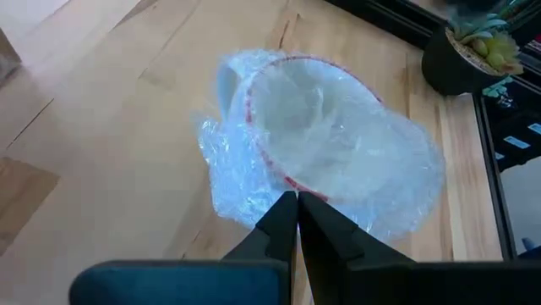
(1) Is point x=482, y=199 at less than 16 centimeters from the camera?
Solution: no
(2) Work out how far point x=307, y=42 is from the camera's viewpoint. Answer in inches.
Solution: 12.9 inches
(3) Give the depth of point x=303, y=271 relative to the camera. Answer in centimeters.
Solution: 20.6 centimeters
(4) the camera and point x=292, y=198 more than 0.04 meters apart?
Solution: yes
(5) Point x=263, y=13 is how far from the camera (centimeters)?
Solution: 32.7 centimeters
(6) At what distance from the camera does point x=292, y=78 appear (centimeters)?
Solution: 14.4 centimeters
